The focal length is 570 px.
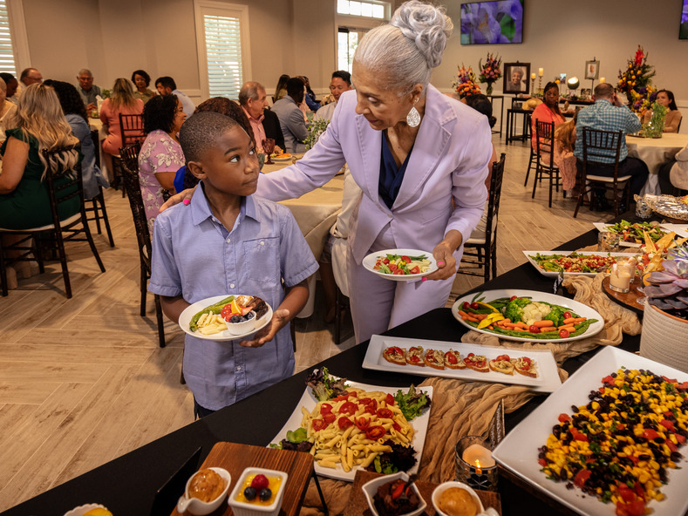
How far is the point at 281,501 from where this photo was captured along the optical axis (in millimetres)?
795

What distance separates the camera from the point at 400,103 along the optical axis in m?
1.49

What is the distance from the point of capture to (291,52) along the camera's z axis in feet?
38.4

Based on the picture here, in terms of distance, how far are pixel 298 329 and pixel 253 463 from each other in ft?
8.61

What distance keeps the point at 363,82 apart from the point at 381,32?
13 cm

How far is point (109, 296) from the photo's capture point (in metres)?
3.96

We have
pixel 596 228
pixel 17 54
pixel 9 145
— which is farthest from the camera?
pixel 17 54

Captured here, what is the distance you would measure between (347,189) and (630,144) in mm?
4385

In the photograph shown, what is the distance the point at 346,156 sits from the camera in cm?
182

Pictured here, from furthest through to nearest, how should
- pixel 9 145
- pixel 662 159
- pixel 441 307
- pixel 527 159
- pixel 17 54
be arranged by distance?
1. pixel 527 159
2. pixel 17 54
3. pixel 662 159
4. pixel 9 145
5. pixel 441 307

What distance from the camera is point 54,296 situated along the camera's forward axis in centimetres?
398

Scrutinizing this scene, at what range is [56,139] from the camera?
3.82 metres

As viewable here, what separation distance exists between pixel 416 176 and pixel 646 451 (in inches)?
39.0

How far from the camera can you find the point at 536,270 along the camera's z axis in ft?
6.73

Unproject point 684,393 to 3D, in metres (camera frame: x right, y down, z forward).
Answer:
(0.71, 0.28, 1.15)

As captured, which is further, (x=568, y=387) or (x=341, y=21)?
(x=341, y=21)

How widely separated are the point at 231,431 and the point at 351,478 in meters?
0.28

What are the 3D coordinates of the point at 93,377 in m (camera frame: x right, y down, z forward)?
(-1.26, 0.61, 2.93)

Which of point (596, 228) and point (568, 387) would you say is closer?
point (568, 387)

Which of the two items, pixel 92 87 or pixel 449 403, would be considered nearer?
pixel 449 403

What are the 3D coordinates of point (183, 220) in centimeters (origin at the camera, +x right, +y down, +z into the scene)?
(-42, -10, 151)

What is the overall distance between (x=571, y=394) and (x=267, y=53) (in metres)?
11.1

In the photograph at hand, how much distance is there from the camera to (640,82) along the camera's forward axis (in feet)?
22.4
